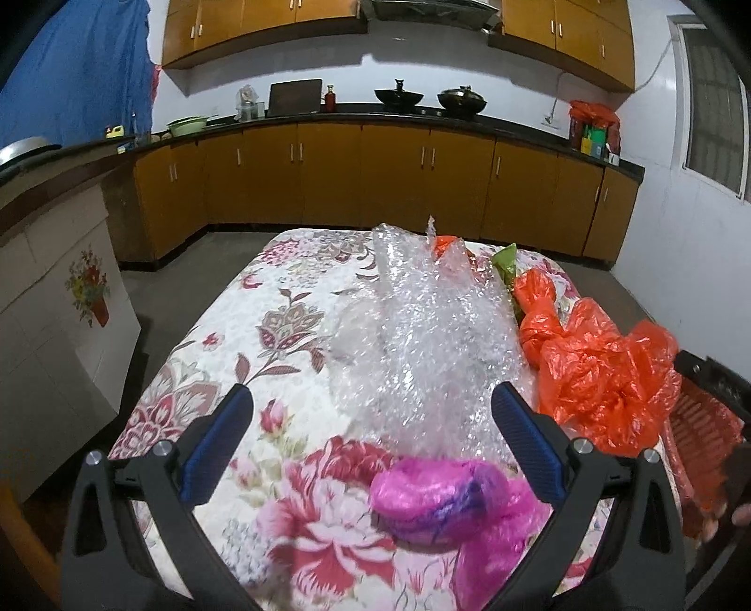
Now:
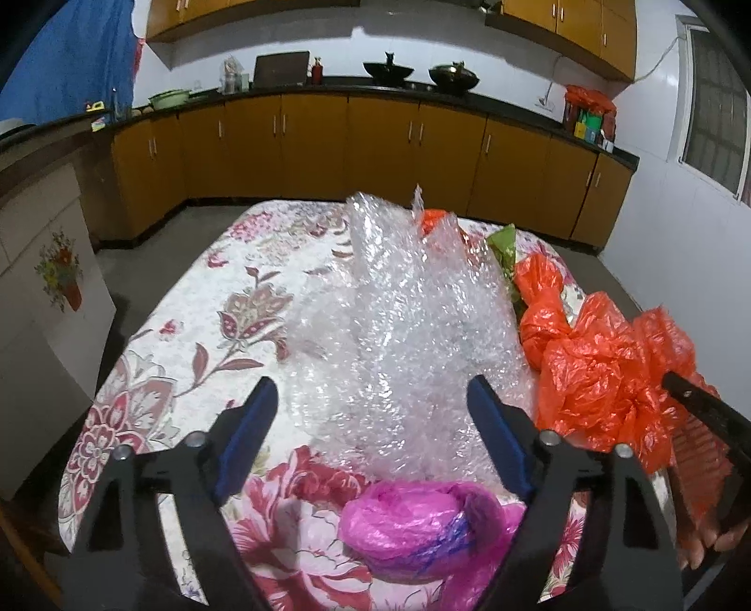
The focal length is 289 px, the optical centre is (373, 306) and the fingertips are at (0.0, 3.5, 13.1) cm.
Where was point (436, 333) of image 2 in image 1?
[448, 336]
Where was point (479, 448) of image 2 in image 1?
[487, 432]
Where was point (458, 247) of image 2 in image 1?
[466, 267]
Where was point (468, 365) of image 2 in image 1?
[475, 363]
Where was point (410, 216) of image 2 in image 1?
[425, 242]
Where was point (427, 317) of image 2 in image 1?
[440, 323]
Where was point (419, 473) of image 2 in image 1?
[436, 452]
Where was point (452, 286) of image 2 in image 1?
[460, 300]
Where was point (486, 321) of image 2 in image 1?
[489, 327]
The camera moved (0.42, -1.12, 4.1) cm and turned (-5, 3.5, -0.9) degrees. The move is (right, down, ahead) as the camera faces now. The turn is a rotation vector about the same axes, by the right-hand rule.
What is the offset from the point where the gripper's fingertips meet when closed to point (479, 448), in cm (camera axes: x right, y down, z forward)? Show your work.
Same point in image 1: (487, 432)
Lens distortion: large, but it mostly cancels out here
Corrected for the turn = (487, 432) rotated by (5, -3.5, 0.9) degrees = (462, 402)
Parallax in y = 402 - 448 = -46 px
Pixels from centre = 402 - 306 = 96 px
Depth = (focal length * move down - pixels from centre * move ahead) / parallax = (289 * (-1.12) - 96 * 4.1) / (-46) = (-323.68 - 393.6) / (-46) = -717.28 / (-46) = 15.6 cm
Right of the camera ≈ 6.6 cm
Down from the camera ≈ 8.8 cm
Offset = (right, down, depth) - fingertips = (6.6, 8.8, 15.6) - (0.0, 3.5, 13.1) = (6.6, 5.3, 2.5) cm
Between the fingers? no
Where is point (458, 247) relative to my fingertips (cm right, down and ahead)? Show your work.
Same point in image 1: (466, 267)
Lens distortion: too large to triangulate
Depth ≈ 20.5 cm
Right of the camera ≈ 6.3 cm
Down from the camera ≈ -4.4 cm
Offset = (right, down, depth) - fingertips = (6.3, -4.4, 20.5) - (0.0, 3.5, 13.1) = (6.3, -7.9, 7.4) cm
Between the fingers? no
